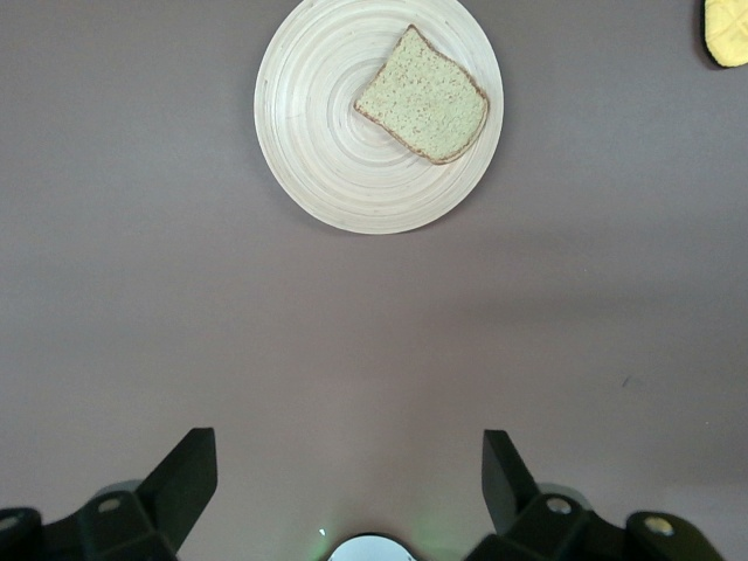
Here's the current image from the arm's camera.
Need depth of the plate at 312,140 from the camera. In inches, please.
22.8 inches

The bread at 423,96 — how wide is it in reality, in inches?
5.6 inches

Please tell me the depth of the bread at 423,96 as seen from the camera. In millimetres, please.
547 millimetres

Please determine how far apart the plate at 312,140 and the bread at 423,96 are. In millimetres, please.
149 millimetres

